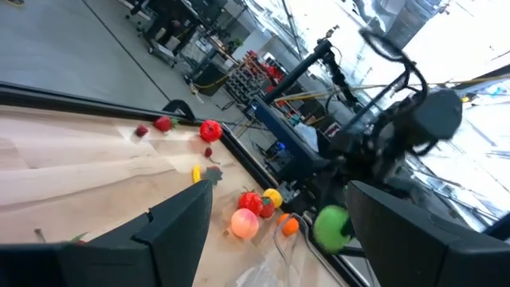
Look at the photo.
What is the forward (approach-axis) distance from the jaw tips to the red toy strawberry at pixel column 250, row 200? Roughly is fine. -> 34 cm
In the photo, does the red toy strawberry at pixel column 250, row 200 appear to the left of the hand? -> yes
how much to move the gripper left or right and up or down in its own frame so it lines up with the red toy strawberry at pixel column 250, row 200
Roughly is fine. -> left 2 cm, down 22 cm
